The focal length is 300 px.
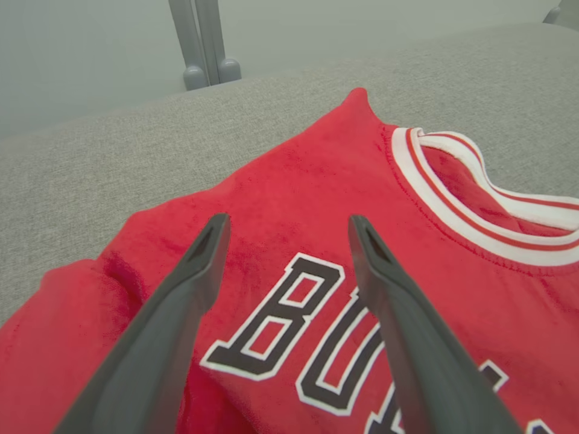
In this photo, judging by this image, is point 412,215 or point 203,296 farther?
point 412,215

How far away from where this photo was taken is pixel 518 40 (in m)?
0.36

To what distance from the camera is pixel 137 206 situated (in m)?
0.18

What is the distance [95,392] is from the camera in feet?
0.17

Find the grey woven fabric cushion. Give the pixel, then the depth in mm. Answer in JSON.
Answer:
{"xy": [46, 173], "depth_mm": 202}

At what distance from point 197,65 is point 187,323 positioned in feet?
1.84

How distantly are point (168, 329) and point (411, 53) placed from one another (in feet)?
1.24

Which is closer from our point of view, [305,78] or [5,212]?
[5,212]

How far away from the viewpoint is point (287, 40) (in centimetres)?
55.4

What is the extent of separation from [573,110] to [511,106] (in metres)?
0.06

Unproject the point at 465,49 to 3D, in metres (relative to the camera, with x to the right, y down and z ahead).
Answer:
(0.208, -0.199, 0.340)

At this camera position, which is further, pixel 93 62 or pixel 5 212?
pixel 93 62

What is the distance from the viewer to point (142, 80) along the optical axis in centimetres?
49.8

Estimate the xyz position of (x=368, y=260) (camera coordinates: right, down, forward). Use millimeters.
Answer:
(22, 12, 85)

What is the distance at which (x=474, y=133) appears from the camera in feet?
0.77

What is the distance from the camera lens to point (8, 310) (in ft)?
0.47

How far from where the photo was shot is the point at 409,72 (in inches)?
11.65

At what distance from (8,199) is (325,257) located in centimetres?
21.4
